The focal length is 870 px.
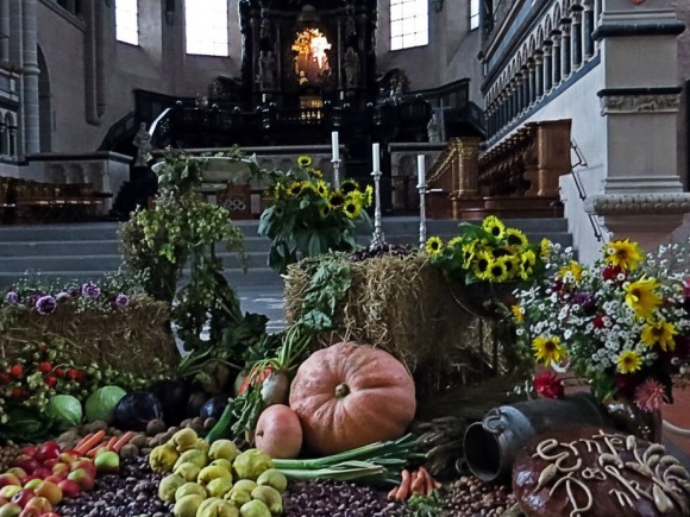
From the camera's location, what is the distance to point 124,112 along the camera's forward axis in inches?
1026

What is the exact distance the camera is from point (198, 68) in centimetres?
2936

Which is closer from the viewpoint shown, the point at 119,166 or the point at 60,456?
the point at 60,456

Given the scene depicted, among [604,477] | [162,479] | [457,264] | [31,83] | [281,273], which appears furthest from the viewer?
[31,83]

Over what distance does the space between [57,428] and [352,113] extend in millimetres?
22269

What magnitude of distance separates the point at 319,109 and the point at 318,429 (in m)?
23.2

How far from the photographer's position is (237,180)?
484 cm

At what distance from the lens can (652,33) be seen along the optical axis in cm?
767

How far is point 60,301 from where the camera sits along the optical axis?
4.31m

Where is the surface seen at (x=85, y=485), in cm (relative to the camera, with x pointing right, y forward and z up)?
(-99, 327, -86)

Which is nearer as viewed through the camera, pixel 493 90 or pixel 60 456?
pixel 60 456

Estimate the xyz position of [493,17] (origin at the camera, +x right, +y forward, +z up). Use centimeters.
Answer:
(322, 1900, 526)

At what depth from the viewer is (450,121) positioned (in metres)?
23.9

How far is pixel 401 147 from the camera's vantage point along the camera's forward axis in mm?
18486

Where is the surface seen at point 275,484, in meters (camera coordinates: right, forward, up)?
(-0.25, 3.13, -0.81)

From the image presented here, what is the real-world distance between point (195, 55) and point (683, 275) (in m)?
28.0

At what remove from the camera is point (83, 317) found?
4375mm

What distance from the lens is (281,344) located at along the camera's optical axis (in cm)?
432

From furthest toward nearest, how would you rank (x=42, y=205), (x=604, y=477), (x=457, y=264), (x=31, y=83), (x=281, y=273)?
(x=31, y=83) → (x=42, y=205) → (x=281, y=273) → (x=457, y=264) → (x=604, y=477)

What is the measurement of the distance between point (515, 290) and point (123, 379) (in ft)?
6.65

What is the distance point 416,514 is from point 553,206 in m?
7.15

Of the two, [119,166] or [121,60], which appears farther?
[121,60]

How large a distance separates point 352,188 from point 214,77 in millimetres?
25315
